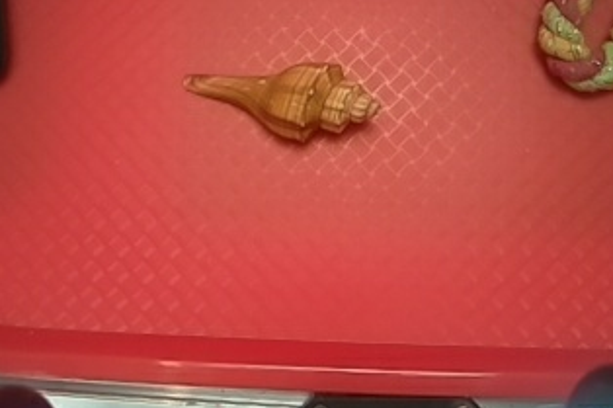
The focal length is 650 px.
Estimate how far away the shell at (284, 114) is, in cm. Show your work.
Actual span ~ 2.9 cm
Edge pixels: (280, 74), (288, 142)
Apparent span = sqrt((288 - 280)**2 + (142 - 74)**2) = 68 px
Distance from the camera = focal length * actual span / apparent span = 650 * 2.9 / 68 = 27.7 cm
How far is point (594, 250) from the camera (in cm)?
28.4
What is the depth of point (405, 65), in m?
0.29
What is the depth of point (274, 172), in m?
0.29
